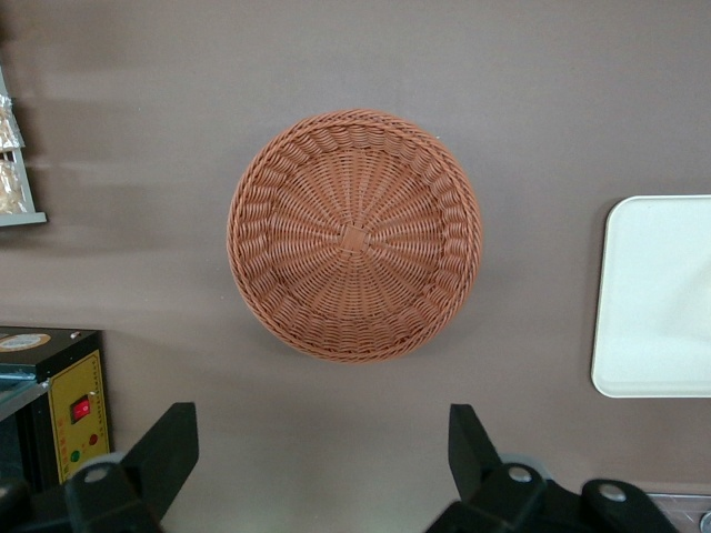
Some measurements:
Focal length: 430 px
Question: Give me the depth of the spot at pixel (487,356). Measure in centimetres. Use a full sentence.
Answer: The distance from the camera to the spot at pixel (487,356) is 57.5 centimeters.

Question: How far into the scene is the spot at pixel (156,485), counting from the camera, in centimetres? Use a full sentence.
Answer: In this image, the depth of the spot at pixel (156,485) is roughly 11.8 centimeters.

Question: Depth estimate for the spot at pixel (617,485), please. Measure in centimetres. Use a full sentence.
Answer: The picture puts the spot at pixel (617,485) at a depth of 9.6 centimeters.

Question: What's nearer the camera in this picture, the spot at pixel (638,423) or the spot at pixel (656,119)? Use a full sentence.
Answer: In this photo, of the spot at pixel (638,423) and the spot at pixel (656,119), the one closer to the camera is the spot at pixel (656,119).

Question: what depth is the spot at pixel (549,297) at
Measure in centimetres. Use a full sentence.
Answer: The camera is separated from the spot at pixel (549,297) by 55.6 centimeters.

Question: Is the spot at pixel (672,509) in excess of 85 centimeters from the lens? Reply YES or NO.
Answer: NO

Question: Please estimate how far the spot at pixel (656,119) lies from the spot at pixel (487,356). Measure in centimetres. Use a full sentence.
Answer: The straight-line distance between the spot at pixel (656,119) and the spot at pixel (487,356) is 35.2 centimeters.

